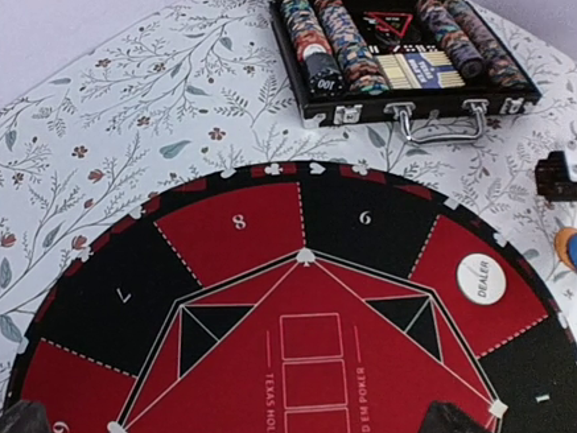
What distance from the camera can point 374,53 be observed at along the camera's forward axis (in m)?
0.499

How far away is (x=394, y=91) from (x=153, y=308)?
311 mm

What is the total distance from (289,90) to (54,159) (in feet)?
0.858

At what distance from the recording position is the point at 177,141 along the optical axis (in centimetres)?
43.1

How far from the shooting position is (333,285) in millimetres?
357

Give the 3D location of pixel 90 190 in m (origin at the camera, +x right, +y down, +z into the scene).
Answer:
(-0.185, -0.024, 0.392)

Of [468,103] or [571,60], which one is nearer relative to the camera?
[468,103]

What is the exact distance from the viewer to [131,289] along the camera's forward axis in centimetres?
34.2

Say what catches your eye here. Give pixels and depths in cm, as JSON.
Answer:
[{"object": "white DEALER disc", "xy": [481, 277], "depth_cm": 36.7}]

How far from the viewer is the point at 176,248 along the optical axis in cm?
36.5

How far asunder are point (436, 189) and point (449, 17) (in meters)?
0.259

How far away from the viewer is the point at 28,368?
296 mm

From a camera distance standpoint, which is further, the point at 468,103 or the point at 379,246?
the point at 468,103

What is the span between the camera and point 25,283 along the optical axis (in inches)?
13.23

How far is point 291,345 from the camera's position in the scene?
32.8 centimetres

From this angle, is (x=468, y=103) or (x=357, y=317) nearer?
(x=357, y=317)

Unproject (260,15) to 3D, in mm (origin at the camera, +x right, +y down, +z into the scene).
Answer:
(-32, -270, 562)

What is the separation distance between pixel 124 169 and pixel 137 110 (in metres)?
0.082
